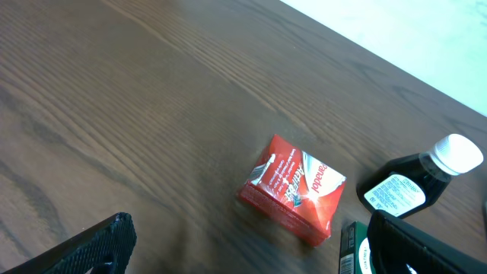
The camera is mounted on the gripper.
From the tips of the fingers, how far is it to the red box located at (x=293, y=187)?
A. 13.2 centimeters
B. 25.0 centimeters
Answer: A. 13.2 centimeters
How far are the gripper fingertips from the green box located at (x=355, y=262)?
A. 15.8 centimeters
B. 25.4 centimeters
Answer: A. 15.8 centimeters
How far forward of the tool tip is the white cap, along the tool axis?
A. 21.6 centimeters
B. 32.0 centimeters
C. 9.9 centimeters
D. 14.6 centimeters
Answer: C. 9.9 centimeters
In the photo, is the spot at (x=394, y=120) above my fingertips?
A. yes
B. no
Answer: A. yes
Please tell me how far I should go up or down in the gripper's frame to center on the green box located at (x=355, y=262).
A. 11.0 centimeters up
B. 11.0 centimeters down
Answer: B. 11.0 centimeters down
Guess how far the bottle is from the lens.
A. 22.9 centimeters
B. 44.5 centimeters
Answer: A. 22.9 centimeters
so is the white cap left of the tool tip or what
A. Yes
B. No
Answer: B. No
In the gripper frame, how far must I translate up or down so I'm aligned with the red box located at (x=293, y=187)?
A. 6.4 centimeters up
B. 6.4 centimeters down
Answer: B. 6.4 centimeters down
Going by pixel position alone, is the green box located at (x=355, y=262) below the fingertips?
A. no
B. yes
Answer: B. yes
